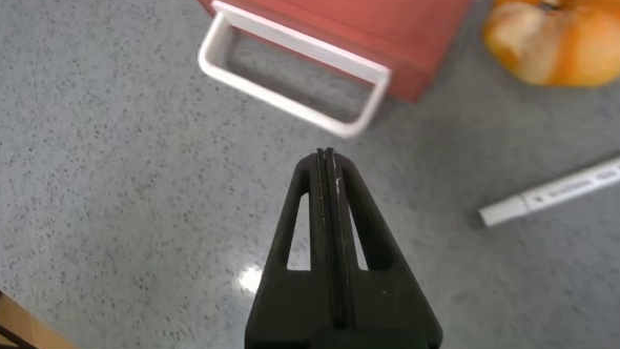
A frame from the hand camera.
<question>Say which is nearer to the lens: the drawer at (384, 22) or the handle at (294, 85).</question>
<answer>That's the drawer.</answer>
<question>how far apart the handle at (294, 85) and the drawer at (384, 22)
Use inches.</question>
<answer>About 4.2 in.</answer>
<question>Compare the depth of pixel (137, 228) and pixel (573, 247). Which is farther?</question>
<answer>Pixel (137, 228) is deeper.</answer>
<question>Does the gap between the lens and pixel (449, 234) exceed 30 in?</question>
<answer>No</answer>
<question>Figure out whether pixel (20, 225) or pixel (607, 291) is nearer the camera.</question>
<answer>It looks like pixel (607, 291) is nearer.</answer>
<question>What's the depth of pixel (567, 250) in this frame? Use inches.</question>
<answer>Maybe 10.4 in.</answer>
